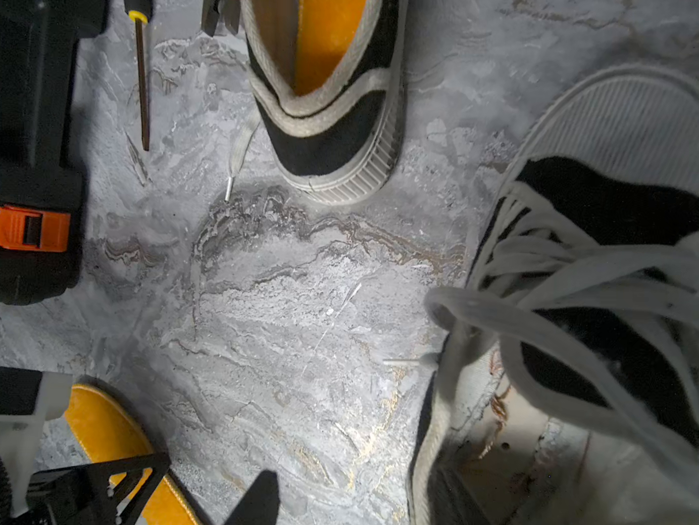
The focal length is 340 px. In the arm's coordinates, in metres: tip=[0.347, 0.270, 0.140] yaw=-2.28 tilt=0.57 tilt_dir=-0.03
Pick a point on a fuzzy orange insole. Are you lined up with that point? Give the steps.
Fuzzy orange insole: pixel (318, 22)
Spot straight below the gripper: (437, 377)
Error right in the image ~ -0.058 m
Error up in the image ~ 0.189 m
Image right, in the arm's axes = (cos(yaw), sin(yaw)) = (cos(-2.28), sin(-2.28)) = (-0.651, -0.759)
Image up, in the arm's axes = (-sin(yaw), cos(yaw)) = (0.759, -0.651)
Move = error right * image right + error up * image up = -0.058 * (-0.651, -0.759) + 0.189 * (0.759, -0.651) = (0.181, -0.079) m
Goal = tip + move = (0.347, 0.270) + (0.181, -0.079) = (0.528, 0.191) m
Length of the move = sqrt(0.181**2 + (-0.079)**2) = 0.197 m
Lined up (within 0.02 m)? 0.197 >= 0.02, so no
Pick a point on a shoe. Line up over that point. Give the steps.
Shoe: pixel (345, 81)
Spot straight below the gripper: (437, 377)
Error right in the image ~ -0.027 m
Error up in the image ~ 0.135 m
Image right, in the arm's axes = (cos(yaw), sin(yaw)) = (cos(-2.28), sin(-2.28)) = (-0.651, -0.759)
Image up, in the arm's axes = (-sin(yaw), cos(yaw)) = (0.759, -0.651)
Move = error right * image right + error up * image up = -0.027 * (-0.651, -0.759) + 0.135 * (0.759, -0.651) = (0.120, -0.067) m
Goal = tip + move = (0.347, 0.270) + (0.120, -0.067) = (0.467, 0.203) m
Length of the move = sqrt(0.120**2 + (-0.067)**2) = 0.137 m
Lined up before the move (within 0.02 m)? 0.137 >= 0.02, so no
